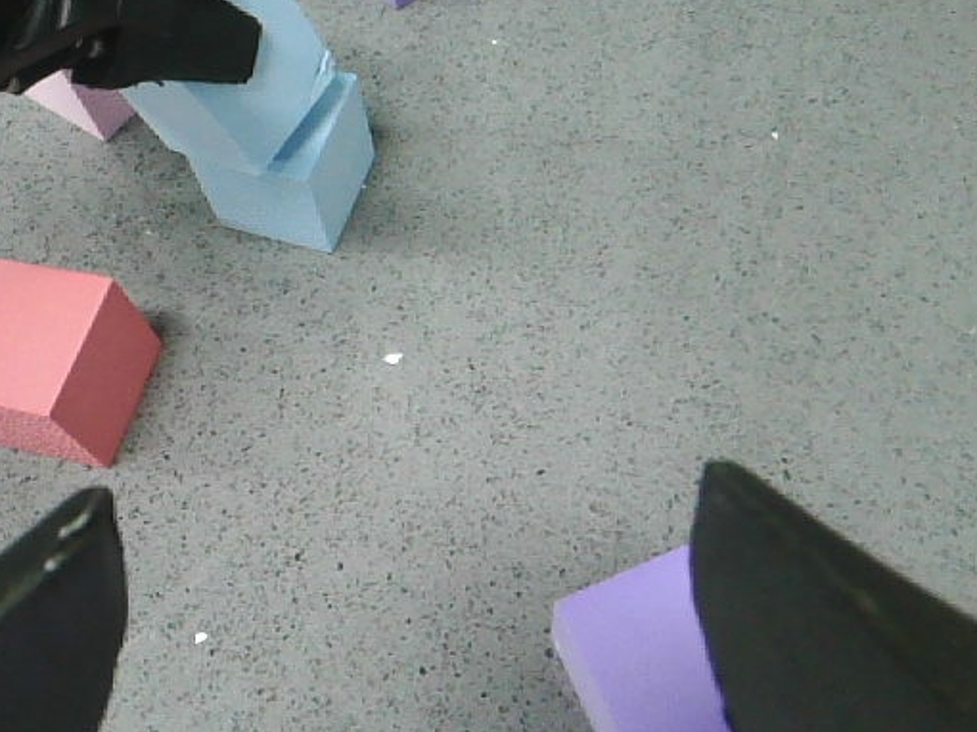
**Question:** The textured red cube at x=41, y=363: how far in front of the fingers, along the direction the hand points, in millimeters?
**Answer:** 234mm

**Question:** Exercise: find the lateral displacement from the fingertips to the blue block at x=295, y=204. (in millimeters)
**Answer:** Left 51mm

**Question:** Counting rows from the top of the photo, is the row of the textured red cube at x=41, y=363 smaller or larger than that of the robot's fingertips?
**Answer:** Smaller

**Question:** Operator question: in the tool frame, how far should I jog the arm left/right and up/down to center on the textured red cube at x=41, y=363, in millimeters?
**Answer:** Left 143mm, down 85mm

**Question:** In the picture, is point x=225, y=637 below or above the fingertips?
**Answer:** Below

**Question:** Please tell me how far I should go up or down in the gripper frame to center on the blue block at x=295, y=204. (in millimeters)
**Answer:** Down 41mm

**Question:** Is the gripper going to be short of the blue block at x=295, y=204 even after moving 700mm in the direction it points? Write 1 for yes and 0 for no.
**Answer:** 0

